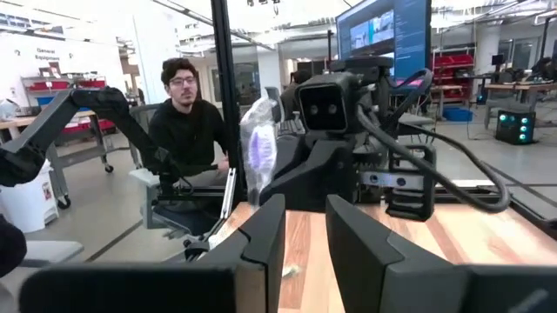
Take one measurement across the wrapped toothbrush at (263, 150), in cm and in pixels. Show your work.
True span ≈ 2.3 cm
Edge pixels: (242, 150), (277, 150)
Apparent span = 277 - 242 = 35 px
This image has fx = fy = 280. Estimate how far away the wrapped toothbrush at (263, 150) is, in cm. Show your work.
Depth = focal length * true span / apparent span = 280 * 2.3 / 35 = 18.4 cm
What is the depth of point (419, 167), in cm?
19.5
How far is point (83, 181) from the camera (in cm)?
418.2
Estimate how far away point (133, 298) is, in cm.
3.6
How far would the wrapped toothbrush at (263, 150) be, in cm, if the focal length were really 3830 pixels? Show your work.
Depth = focal length * true span / apparent span = 3830 * 2.3 / 35 = 251.7 cm
